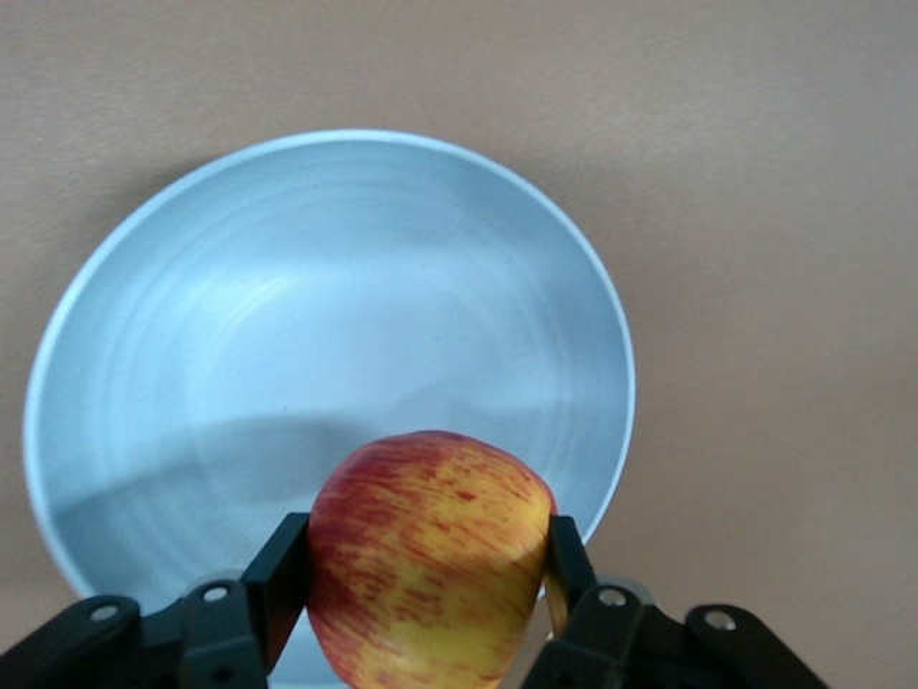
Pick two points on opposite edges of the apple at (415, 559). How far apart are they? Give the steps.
Physical span: about 5.6 cm
Edge pixels: (310, 559), (545, 559)
Span in the image = 545 - 310 = 235 px
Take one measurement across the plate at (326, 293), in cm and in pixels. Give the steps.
Physical span: about 18.8 cm
Edge pixels: (26, 408), (620, 304)
Span in the image = sqrt((620 - 26)^2 + (408 - 304)^2) = 603 px
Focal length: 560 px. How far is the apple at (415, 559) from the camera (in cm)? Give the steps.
Depth = focal length * physical span / span in the image = 560 * 5.6 / 235 = 13.3 cm
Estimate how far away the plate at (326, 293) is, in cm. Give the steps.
Depth = focal length * physical span / span in the image = 560 * 18.8 / 603 = 17.5 cm
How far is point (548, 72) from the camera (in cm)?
20.1
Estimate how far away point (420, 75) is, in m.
0.187
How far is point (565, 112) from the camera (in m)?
0.207
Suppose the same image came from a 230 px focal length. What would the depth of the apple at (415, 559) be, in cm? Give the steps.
Depth = focal length * physical span / span in the image = 230 * 5.6 / 235 = 5.5 cm
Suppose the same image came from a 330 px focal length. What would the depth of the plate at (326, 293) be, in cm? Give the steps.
Depth = focal length * physical span / span in the image = 330 * 18.8 / 603 = 10.3 cm
